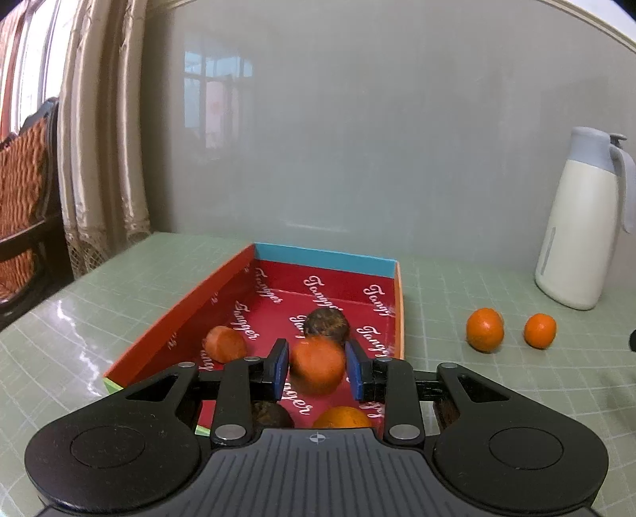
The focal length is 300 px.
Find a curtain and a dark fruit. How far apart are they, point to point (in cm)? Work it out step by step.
Curtain: at (103, 139), depth ~ 44.0 cm
Dark fruit: at (327, 325), depth ~ 24.9 cm
Offset across the image ~ 54.4 cm
Depth offset = 44.0 - 24.9 = 19.1 cm
Straight-line distance = sqrt(offset across the image**2 + depth offset**2) = sqrt(54.4**2 + 19.1**2) = 57.7 cm
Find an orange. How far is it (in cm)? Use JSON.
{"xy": [343, 416], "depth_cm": 15.1}
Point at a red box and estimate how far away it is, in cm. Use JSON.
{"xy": [223, 298], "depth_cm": 27.5}
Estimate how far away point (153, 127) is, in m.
0.51
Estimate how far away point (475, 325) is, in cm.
24.8
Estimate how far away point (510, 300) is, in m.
0.34
